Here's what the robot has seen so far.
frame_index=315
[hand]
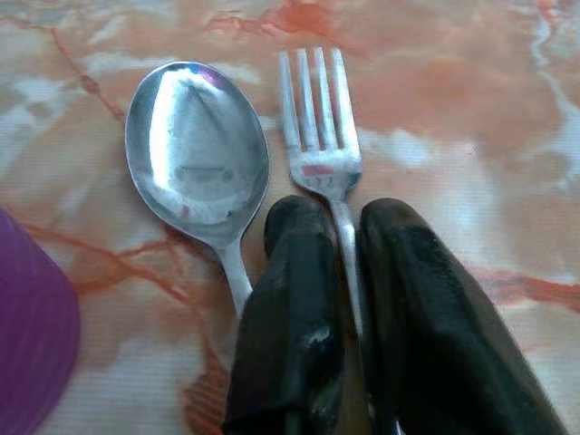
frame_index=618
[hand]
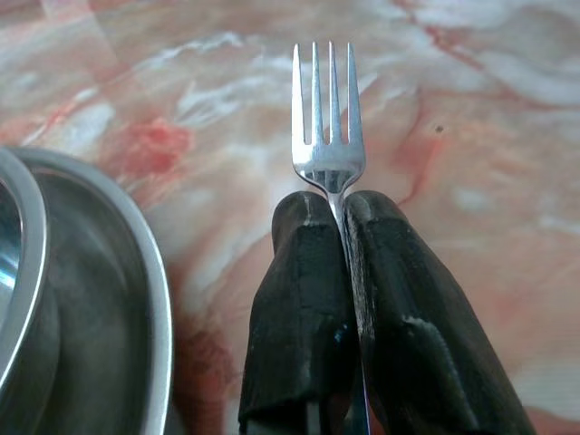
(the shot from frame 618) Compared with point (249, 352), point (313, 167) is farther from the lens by three inches.
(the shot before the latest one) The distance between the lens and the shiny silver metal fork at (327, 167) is four inches.
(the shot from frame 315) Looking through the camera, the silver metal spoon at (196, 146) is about five inches away.
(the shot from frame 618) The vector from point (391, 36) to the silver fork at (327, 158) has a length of five inches.
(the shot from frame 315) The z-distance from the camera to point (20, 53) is six inches.
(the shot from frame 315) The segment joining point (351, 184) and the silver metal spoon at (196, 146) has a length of two inches.
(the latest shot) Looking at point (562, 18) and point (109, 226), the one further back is point (562, 18).
